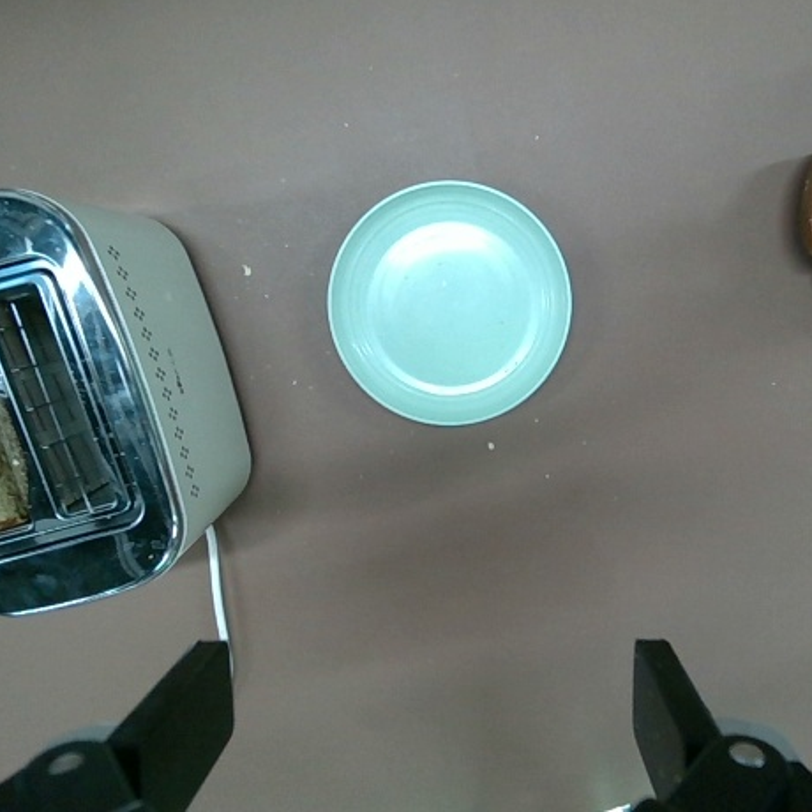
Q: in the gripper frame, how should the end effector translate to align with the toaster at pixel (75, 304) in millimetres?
Approximately 223 millimeters to the left and 95 millimeters up.
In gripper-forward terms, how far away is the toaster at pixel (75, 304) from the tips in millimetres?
Roughly 235 millimeters.
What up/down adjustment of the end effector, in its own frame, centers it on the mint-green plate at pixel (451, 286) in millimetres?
Offset is 117 millimeters up.
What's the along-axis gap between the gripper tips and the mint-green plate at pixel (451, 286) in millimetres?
Roughly 423 millimeters.
